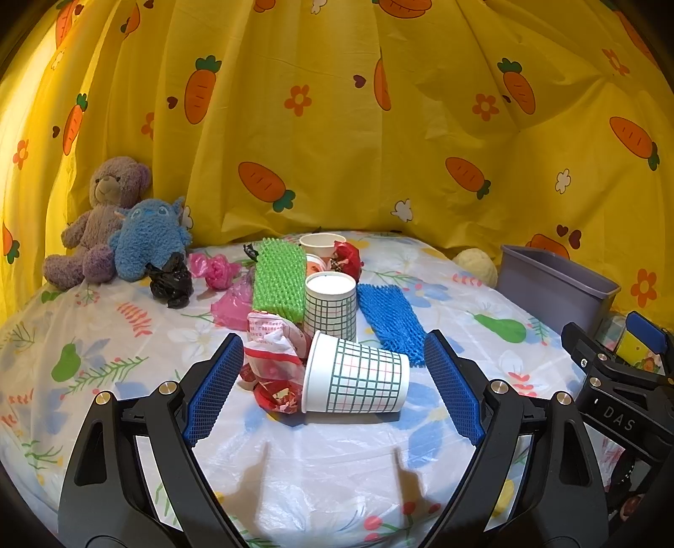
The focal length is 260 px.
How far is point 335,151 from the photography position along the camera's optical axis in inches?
20.86

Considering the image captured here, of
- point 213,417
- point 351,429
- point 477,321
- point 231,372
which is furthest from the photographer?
point 477,321

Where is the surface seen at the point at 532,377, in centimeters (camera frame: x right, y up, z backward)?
(22.1, -12.1, -20.1)

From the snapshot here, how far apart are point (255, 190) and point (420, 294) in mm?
457

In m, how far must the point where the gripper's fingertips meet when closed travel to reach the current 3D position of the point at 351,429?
0.106

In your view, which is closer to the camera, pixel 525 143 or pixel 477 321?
pixel 477 321

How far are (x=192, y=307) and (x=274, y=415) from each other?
0.234 meters

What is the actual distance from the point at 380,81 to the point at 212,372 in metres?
0.580

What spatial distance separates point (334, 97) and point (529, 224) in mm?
624

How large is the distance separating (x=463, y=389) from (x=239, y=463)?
0.165m

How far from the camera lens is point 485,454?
0.044 m

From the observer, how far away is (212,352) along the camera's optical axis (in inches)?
10.12

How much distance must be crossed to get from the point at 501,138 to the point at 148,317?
3.058ft

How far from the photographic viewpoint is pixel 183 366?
0.228 metres

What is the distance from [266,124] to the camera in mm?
540

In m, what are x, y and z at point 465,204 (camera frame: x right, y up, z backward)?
(0.387, 0.187, -0.665)

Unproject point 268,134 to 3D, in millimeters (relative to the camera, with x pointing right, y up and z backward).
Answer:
(-159, 327, -550)

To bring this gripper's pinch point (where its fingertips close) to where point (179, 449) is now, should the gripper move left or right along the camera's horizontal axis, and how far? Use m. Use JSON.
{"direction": "left", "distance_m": 0.040}

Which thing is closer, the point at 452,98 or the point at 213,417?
the point at 213,417

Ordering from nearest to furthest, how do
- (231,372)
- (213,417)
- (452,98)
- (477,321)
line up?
(213,417)
(231,372)
(477,321)
(452,98)

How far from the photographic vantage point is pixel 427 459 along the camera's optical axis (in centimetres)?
14.3

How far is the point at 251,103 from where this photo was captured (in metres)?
0.502

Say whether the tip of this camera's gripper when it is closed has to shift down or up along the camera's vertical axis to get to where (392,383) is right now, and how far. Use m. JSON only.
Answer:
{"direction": "down", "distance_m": 0.050}

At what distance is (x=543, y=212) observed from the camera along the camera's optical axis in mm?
516

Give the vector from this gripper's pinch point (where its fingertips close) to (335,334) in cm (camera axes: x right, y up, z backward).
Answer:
(0.2, -3.2, -12.1)

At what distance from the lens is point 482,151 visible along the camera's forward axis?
59.2 centimetres

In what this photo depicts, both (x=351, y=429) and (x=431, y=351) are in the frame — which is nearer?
(x=431, y=351)
